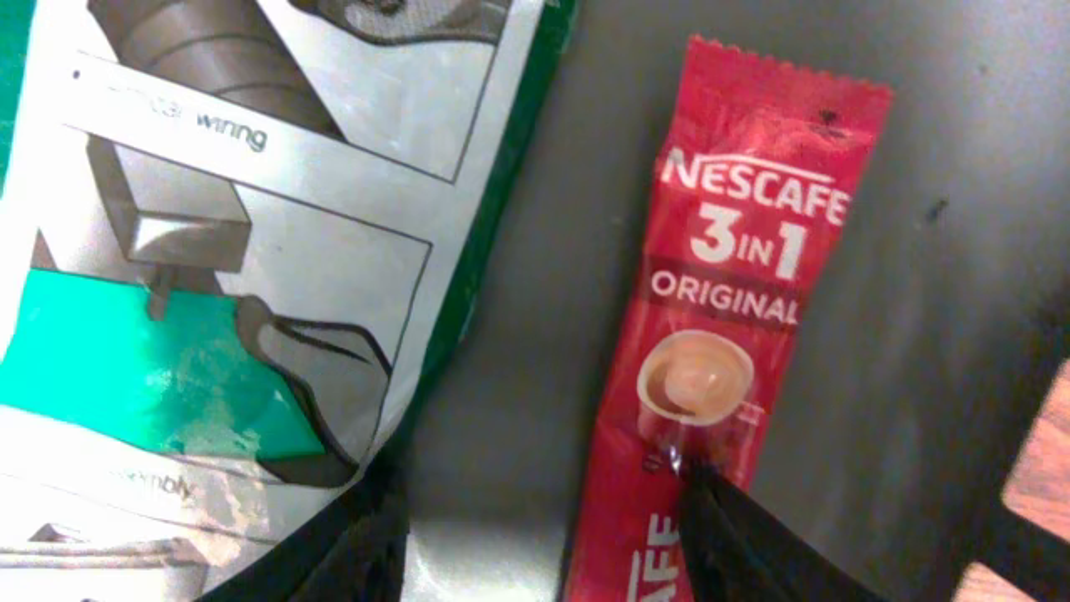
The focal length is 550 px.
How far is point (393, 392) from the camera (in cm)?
7.7
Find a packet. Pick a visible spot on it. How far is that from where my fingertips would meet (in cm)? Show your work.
Where the fingertips would meet: at (533, 494), depth: about 9.5 cm
Packet: at (778, 124), depth: about 7.5 cm
Forward = object depth - fingertip depth = 7.5 - 9.5 = -2.0 cm
Right of the fingertips: about 3.4 cm
Down from the fingertips: about -5.8 cm
Total distance = sqrt(forward^2 + right^2 + down^2) = sqrt((-2.0)^2 + 3.4^2 + (-5.8)^2) = 7.0 cm
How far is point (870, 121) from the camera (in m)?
0.077
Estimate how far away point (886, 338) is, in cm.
9.4
